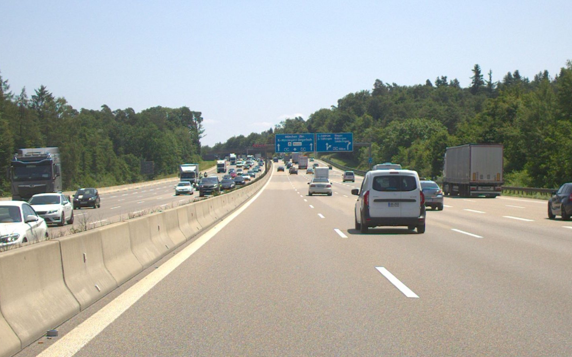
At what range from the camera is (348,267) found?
917 inches

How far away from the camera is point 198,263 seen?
954 inches

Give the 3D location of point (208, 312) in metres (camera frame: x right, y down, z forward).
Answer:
(-0.87, 1.52, 15.51)

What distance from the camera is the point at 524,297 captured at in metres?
17.7

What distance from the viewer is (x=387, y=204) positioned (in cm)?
3666

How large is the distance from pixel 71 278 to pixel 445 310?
169 inches

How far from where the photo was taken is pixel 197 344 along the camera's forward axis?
12.5 metres

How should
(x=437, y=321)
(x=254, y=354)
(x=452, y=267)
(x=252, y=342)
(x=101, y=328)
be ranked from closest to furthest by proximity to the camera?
(x=254, y=354)
(x=252, y=342)
(x=101, y=328)
(x=437, y=321)
(x=452, y=267)

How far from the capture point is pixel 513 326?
1418cm

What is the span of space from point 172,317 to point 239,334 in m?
1.83

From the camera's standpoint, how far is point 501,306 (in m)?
16.4

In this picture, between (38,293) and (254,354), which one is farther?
(38,293)

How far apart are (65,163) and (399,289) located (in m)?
60.8

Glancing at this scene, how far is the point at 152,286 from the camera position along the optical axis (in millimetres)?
18879

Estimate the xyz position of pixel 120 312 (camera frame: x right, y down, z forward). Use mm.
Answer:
(-1870, 1505, 15407)

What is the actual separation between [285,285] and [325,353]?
24.2ft

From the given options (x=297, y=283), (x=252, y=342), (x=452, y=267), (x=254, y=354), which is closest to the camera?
(x=254, y=354)

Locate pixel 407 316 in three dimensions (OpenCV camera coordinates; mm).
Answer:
(1354, 1526, 15208)

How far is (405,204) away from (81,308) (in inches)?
886

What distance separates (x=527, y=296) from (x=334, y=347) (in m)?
5.93

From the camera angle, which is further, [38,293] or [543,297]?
[543,297]

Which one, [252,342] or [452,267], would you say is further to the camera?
[452,267]

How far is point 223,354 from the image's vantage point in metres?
11.8
